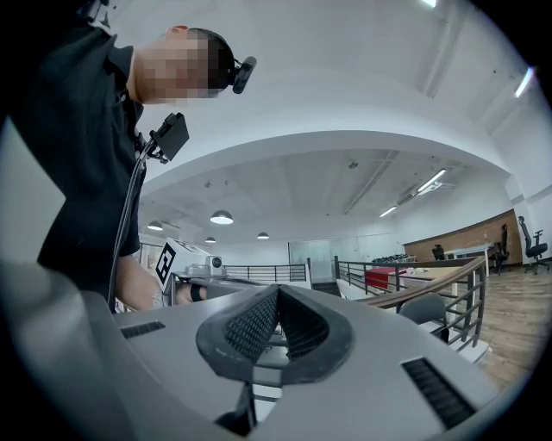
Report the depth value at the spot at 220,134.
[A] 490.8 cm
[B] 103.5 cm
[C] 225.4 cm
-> B
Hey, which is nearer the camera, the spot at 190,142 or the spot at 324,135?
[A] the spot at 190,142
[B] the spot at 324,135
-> B
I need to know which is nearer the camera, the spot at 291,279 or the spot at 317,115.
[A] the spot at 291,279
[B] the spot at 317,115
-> B
